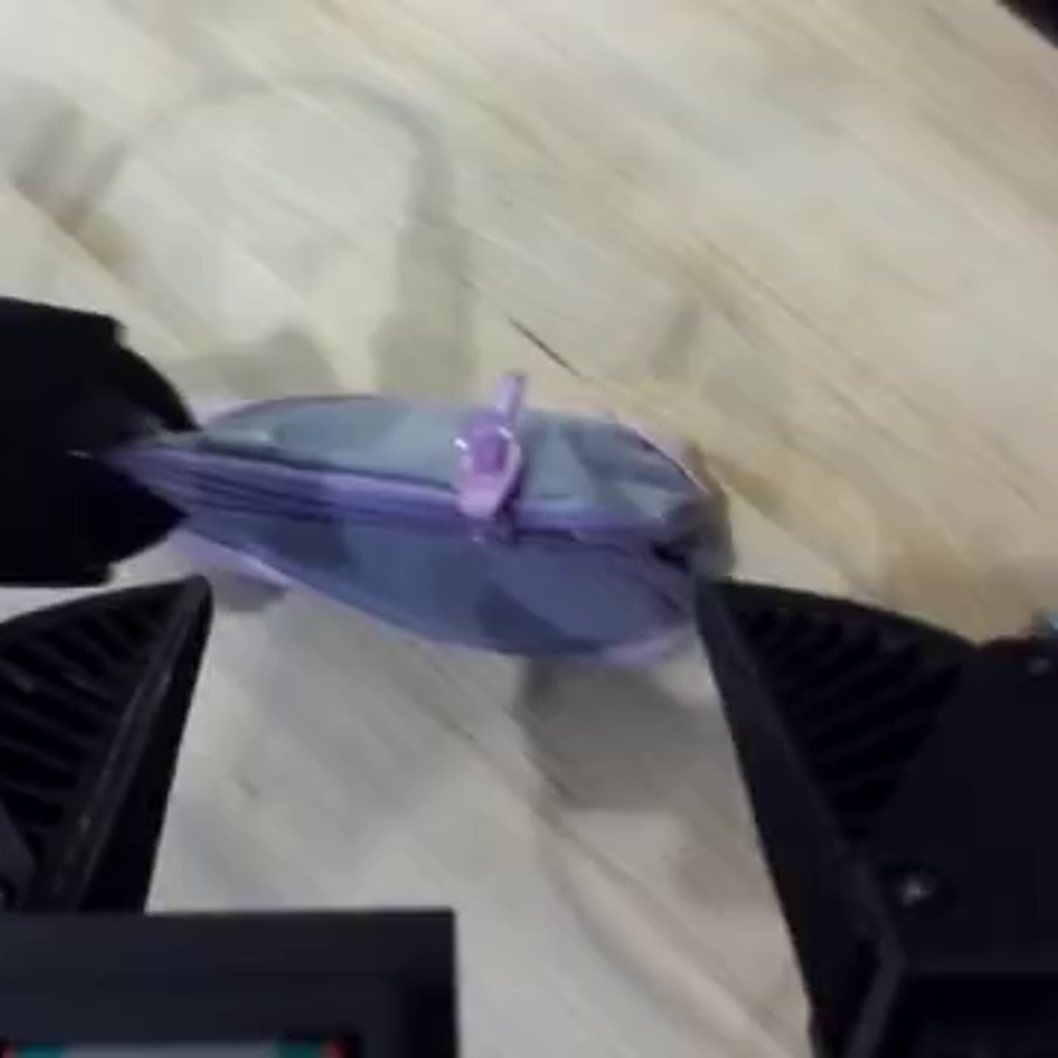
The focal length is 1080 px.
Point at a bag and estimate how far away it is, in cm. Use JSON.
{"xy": [501, 524], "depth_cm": 29.5}
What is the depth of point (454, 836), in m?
0.406
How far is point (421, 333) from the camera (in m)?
0.423
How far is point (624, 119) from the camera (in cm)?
40.2
